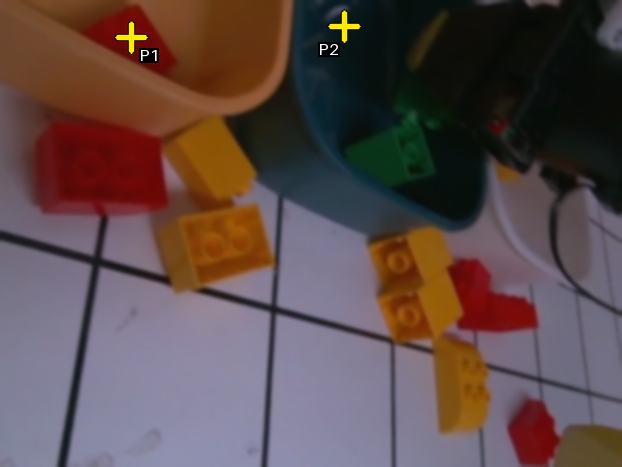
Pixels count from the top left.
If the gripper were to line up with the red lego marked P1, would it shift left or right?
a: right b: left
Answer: b
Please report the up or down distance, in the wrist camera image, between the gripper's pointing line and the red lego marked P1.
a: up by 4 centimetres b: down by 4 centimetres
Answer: a
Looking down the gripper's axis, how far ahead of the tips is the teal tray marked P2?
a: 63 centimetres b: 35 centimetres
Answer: b
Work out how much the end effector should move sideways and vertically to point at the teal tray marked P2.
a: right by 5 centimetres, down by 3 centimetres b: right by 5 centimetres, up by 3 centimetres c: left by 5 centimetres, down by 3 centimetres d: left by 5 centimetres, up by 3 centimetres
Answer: b
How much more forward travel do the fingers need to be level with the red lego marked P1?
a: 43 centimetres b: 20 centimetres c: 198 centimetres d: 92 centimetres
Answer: b
